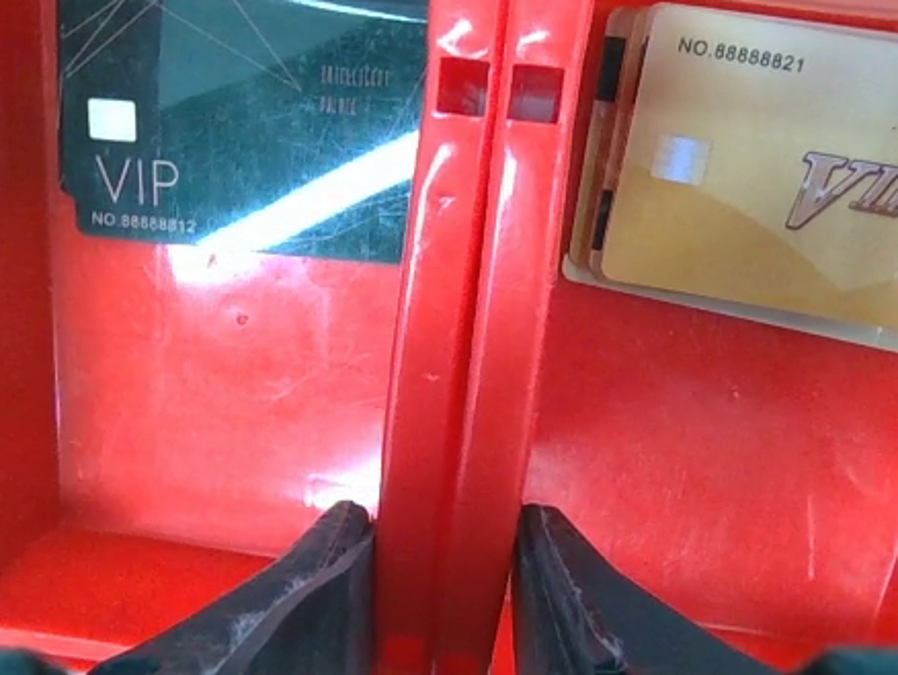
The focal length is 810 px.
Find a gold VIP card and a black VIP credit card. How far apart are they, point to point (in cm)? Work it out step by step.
Gold VIP card: pixel (817, 169), depth ≈ 16.1 cm
Black VIP credit card: pixel (242, 95), depth ≈ 17.8 cm
Difference in the image plane ≈ 12.2 cm
Depth difference = 17.8 - 16.1 = 1.7 cm
Total distance = √(difference in the image plane² + depth difference²) = √(12.2² + 1.7²) = 12.3 cm
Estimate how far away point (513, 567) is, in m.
0.106
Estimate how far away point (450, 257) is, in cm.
10.7
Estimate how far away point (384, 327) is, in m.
0.194
